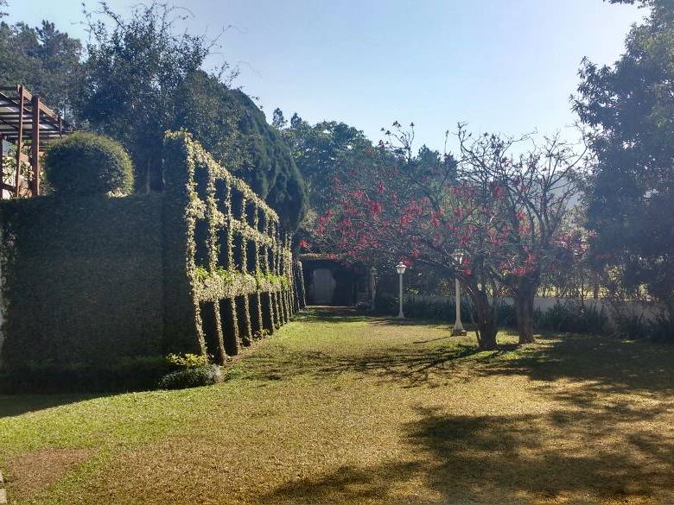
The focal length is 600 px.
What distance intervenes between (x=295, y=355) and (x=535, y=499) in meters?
10.1

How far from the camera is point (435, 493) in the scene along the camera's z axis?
4.55 metres

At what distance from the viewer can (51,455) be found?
569cm

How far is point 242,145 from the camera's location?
20.0 meters

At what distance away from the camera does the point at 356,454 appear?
5.61 m

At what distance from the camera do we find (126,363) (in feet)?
32.5

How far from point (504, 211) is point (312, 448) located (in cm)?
1189

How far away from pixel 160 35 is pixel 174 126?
10.3 ft

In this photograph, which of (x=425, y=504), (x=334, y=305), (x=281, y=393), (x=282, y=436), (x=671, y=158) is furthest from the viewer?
(x=334, y=305)

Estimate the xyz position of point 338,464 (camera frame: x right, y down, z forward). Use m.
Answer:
(0.01, 1.89, 5.29)

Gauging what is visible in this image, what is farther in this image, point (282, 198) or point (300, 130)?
point (300, 130)

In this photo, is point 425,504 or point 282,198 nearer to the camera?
point 425,504

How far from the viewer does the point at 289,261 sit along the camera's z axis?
30.3 meters

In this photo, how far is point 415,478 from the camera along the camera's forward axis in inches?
193

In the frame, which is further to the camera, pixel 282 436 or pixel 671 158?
pixel 671 158

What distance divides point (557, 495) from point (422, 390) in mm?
4930

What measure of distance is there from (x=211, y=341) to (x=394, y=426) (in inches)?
256

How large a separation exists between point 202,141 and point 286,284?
31.0 ft

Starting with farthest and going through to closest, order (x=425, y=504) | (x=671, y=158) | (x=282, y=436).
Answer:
1. (x=671, y=158)
2. (x=282, y=436)
3. (x=425, y=504)

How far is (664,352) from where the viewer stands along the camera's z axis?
14.3 metres

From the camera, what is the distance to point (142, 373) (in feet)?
32.5

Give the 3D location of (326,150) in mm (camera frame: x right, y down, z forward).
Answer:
(-864, -8200, 47920)

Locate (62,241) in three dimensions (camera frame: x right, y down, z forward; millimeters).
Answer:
(-4726, -194, 10325)
